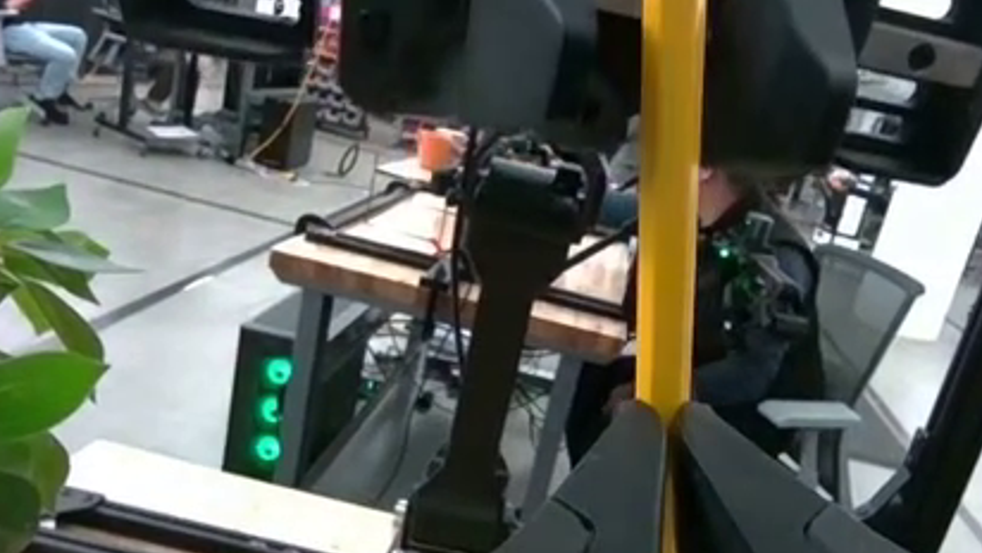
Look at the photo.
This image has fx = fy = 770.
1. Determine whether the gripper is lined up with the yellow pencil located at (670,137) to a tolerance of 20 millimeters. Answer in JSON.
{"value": false}
